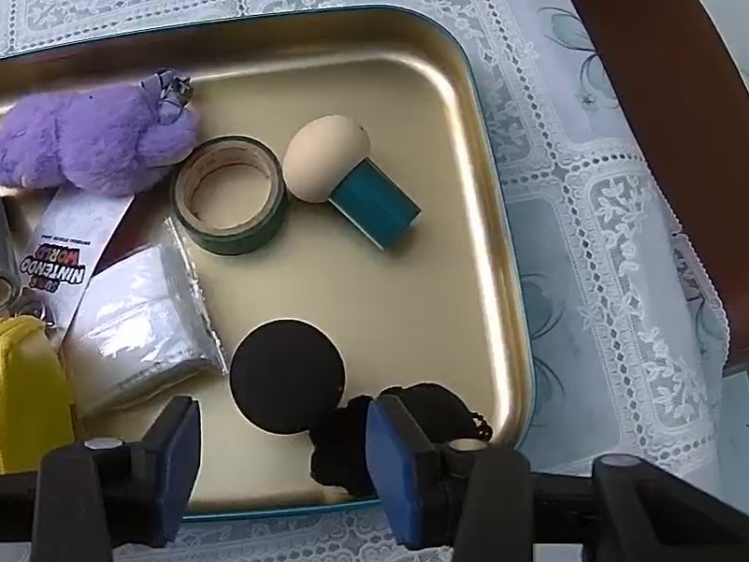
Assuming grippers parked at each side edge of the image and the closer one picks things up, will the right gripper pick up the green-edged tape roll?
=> No.
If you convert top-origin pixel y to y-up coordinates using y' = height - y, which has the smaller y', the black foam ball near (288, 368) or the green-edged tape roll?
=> The black foam ball.
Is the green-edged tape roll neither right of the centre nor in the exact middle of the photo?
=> Yes.
